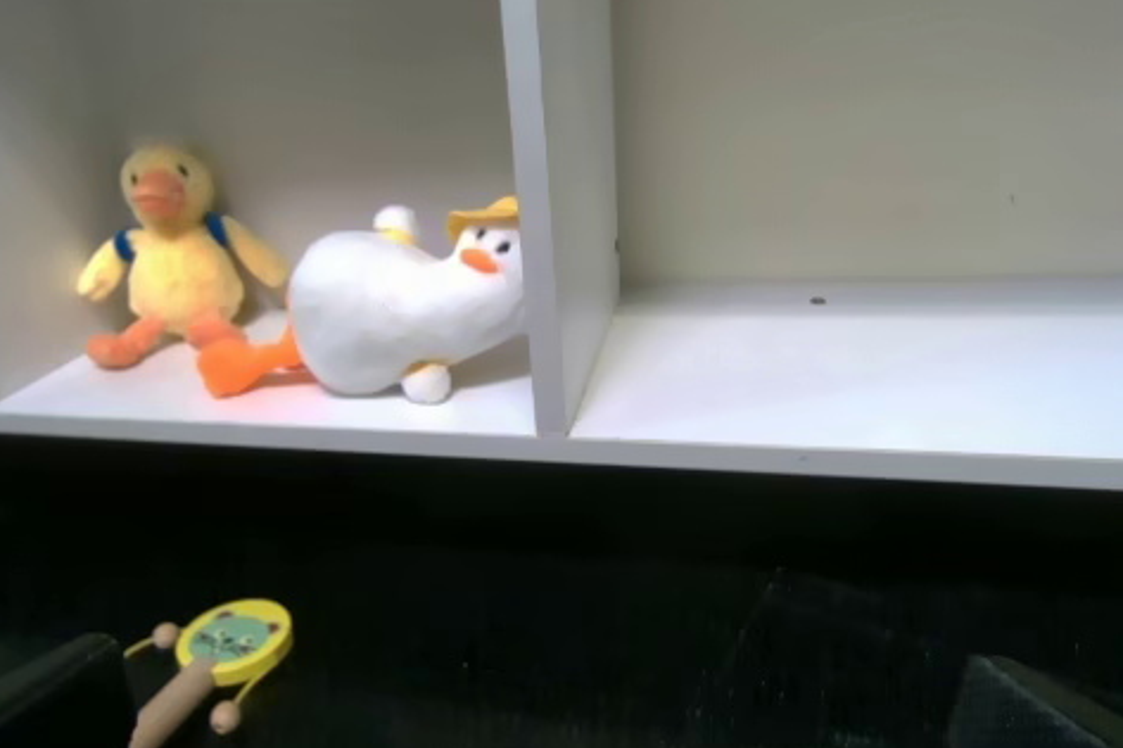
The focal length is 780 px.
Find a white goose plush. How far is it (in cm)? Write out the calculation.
Pixel: (402, 312)
Opposite edges: (354, 232), (368, 393)
Apparent size = √((368 − 354)² + (393 − 232)²) = 162 px
Physical size ≈ 7.5 cm
Depth = focal length × physical size / apparent size = 780 × 7.5 / 162 = 36.1 cm
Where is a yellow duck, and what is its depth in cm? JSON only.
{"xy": [176, 252], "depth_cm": 44.8}
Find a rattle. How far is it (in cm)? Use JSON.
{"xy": [229, 647], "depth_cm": 33.8}
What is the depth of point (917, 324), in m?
0.390
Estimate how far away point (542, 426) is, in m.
0.321
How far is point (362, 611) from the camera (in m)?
0.369
